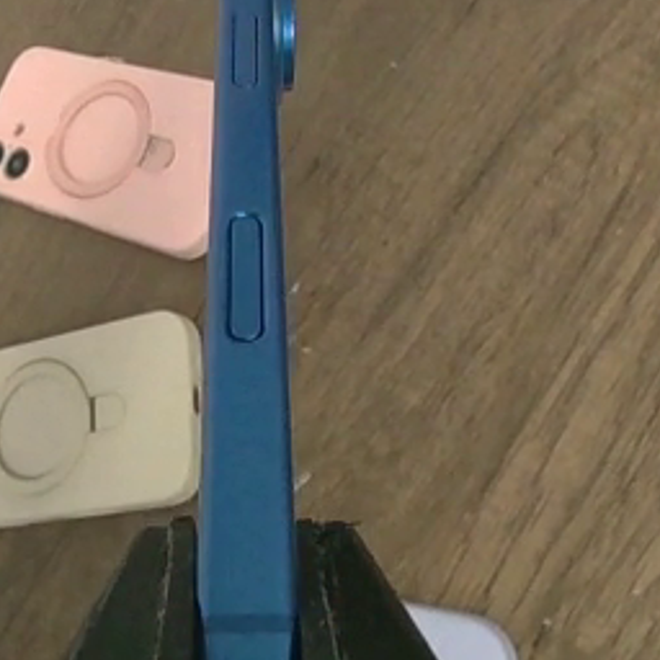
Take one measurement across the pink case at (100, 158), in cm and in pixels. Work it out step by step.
Physical span ≈ 7.5 cm
Opposite edges: (80, 222), (132, 65)
Span in the image = √((132 − 80)² + (222 − 65)²) = 165 px
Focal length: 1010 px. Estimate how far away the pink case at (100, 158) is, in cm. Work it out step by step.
Distance from the camera = focal length × physical span ÷ span in the image = 1010 × 7.5 ÷ 165 = 45.9 cm
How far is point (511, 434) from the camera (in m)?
0.33
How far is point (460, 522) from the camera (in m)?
0.33
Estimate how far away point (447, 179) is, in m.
0.38
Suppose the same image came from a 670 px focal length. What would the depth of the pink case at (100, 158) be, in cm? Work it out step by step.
Distance from the camera = focal length × physical span ÷ span in the image = 670 × 7.5 ÷ 165 = 30.5 cm
